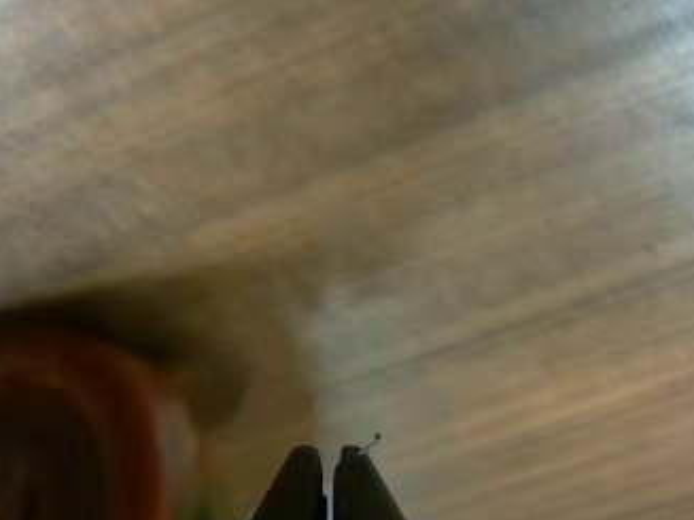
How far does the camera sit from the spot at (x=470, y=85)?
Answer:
8.2 cm
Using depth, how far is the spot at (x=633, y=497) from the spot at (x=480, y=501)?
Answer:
3.6 cm
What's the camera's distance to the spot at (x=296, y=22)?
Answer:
7.4 cm
